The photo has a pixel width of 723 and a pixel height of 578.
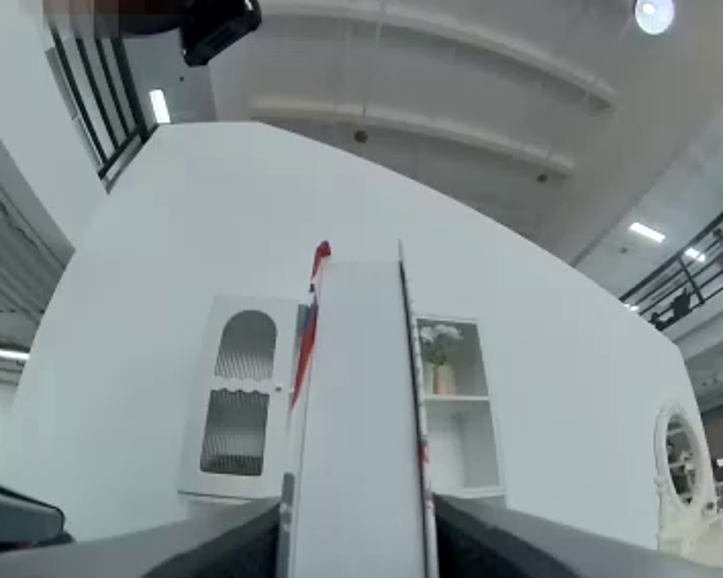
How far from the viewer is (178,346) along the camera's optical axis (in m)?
1.117

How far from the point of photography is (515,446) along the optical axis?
1076 millimetres

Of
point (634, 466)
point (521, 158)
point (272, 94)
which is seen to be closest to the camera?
point (634, 466)

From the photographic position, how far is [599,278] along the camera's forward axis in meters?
5.395

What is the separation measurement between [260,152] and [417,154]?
11.103 ft

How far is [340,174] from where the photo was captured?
6.374ft

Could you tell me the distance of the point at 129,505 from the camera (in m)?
0.735

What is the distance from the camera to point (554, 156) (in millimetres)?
4792

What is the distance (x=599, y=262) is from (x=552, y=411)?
5.380m

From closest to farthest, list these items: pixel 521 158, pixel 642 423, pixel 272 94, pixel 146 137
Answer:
1. pixel 642 423
2. pixel 146 137
3. pixel 272 94
4. pixel 521 158

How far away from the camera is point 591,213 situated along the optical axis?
15.345ft

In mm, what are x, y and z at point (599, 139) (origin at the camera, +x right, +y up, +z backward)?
(3995, 2727, -4423)

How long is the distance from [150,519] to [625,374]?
238.4 centimetres

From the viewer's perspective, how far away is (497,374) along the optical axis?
1264 mm

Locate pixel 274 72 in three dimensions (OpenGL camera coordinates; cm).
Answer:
(-113.4, 293.6, -378.7)

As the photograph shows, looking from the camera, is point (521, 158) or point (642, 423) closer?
point (642, 423)

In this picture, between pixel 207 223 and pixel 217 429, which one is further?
pixel 207 223

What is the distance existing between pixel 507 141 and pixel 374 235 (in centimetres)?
437.2

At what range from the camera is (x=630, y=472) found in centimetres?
106.0

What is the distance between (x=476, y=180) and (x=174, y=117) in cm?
456.3

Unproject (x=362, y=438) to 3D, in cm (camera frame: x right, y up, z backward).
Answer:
(0.0, -4.6, -8.7)

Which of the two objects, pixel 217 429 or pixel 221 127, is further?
pixel 221 127

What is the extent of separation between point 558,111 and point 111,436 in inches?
244.32
